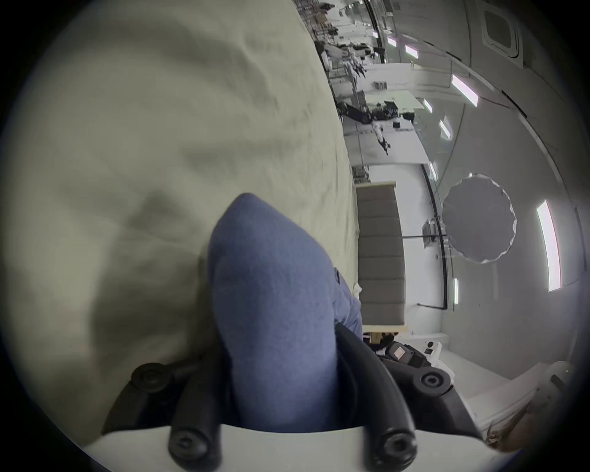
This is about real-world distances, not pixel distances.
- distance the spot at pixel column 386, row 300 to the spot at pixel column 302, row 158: 1170 millimeters.
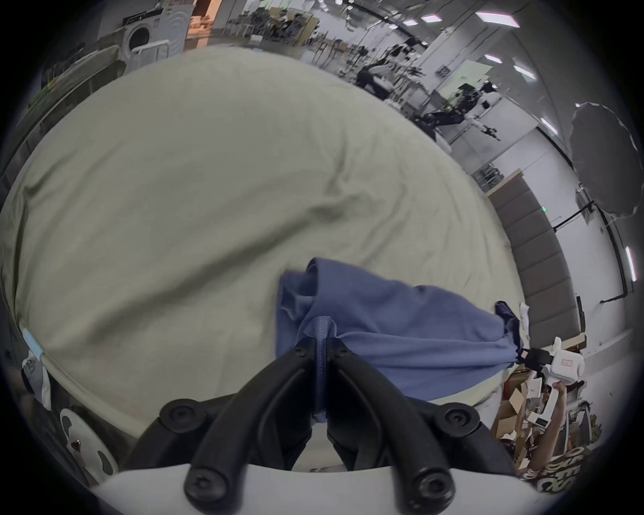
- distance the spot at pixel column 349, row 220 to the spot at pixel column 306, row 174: 71 millimeters.
